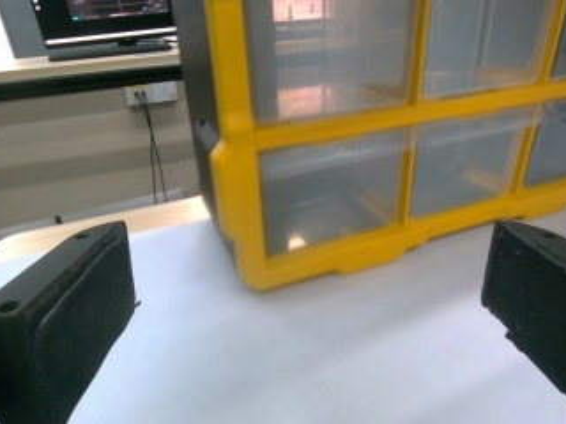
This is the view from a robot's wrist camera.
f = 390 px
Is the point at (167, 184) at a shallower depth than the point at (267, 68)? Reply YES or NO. NO
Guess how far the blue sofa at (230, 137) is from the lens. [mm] No blue sofa in view, so I can't say.
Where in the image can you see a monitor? (107, 18)
